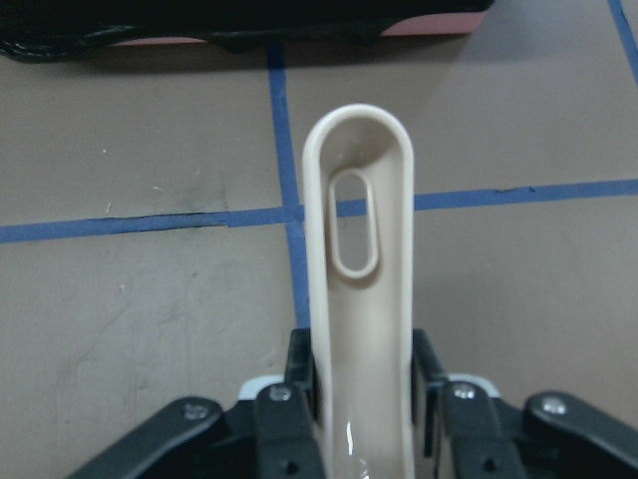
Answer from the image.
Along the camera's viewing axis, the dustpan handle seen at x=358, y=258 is 0.263 m out.
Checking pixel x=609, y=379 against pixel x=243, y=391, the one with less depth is pixel x=243, y=391.
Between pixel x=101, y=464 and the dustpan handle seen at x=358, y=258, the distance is 0.189 m.
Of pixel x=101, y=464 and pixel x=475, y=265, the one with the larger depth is pixel x=475, y=265.
